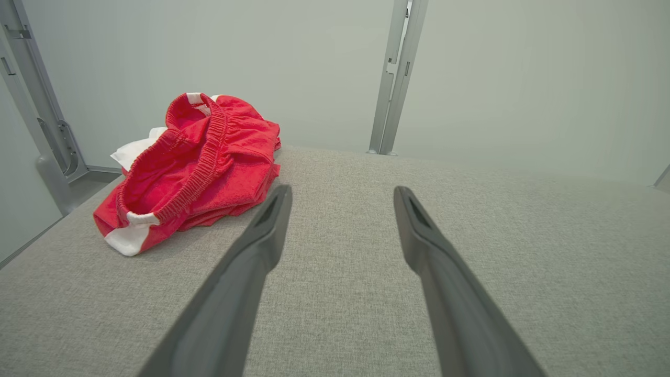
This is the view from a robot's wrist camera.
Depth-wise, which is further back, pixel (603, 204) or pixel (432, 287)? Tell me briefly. Pixel (603, 204), it's more distant.
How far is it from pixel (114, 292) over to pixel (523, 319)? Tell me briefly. Close to 34.4 cm.
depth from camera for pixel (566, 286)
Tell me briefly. Close to 24.3 cm.
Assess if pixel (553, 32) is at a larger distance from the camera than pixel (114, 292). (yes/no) yes
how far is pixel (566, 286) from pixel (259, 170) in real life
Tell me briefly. I get 33.2 cm.
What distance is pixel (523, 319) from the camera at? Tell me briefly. 21.2 cm, roughly.
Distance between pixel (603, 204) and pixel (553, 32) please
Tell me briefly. Roughly 47.7 cm.
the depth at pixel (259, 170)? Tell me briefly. It's roughly 27.3 cm from the lens.
